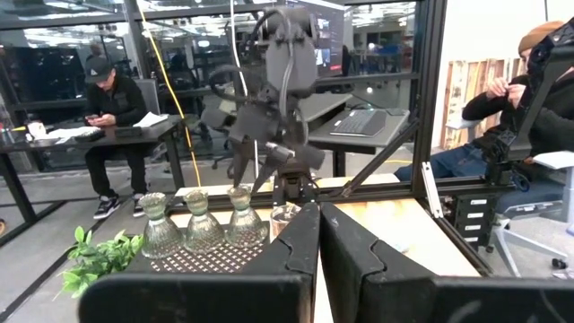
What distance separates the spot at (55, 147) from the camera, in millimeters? 1671 mm
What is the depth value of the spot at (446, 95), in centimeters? 285.0 cm
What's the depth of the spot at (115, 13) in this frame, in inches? 113.8 in
